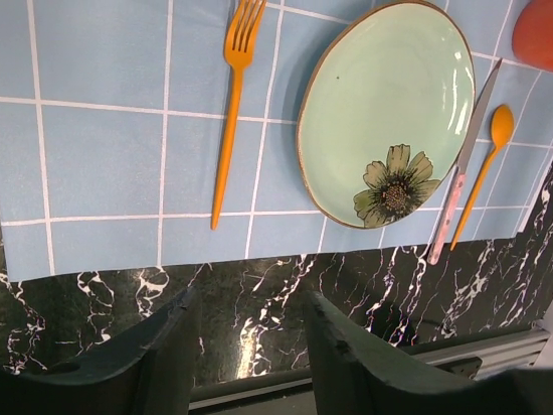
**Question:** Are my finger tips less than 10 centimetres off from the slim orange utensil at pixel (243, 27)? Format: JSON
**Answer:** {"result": false}

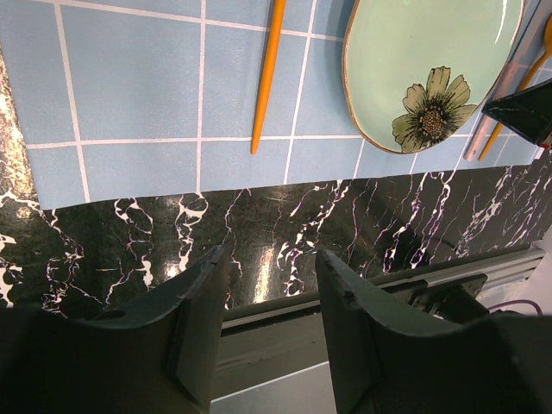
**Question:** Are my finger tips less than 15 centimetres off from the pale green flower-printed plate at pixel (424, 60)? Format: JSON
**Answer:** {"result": false}

